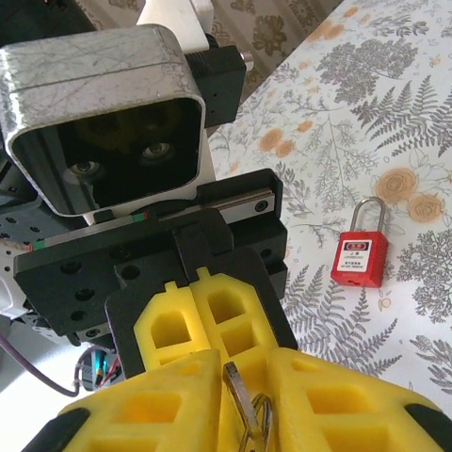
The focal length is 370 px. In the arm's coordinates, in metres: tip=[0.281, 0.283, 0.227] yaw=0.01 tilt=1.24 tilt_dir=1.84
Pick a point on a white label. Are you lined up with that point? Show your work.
White label: at (355, 253)
Spot straight below the gripper: (244, 365)
Gap right in the picture: about -0.017 m, ignoring height (the point only appears right of the landing spot because of the viewpoint)
Gap up in the picture: about 0.154 m
Picture right, in the arm's axes = (cos(yaw), sin(yaw)) = (cos(0.01), sin(0.01)) = (1.000, 0.010)
Picture up, in the arm's axes = (-sin(yaw), cos(yaw)) = (-0.010, 1.000)
Move = gap right * picture right + gap up * picture up = -0.017 * (1.000, 0.010) + 0.154 * (-0.010, 1.000) = (-0.019, 0.154) m
Goal = tip + move = (0.281, 0.283) + (-0.019, 0.154) = (0.262, 0.437) m
Length of the move = sqrt((-0.019)^2 + 0.154^2) = 0.155 m
Lined up (within 0.02 m)? 0.155 >= 0.02, so no
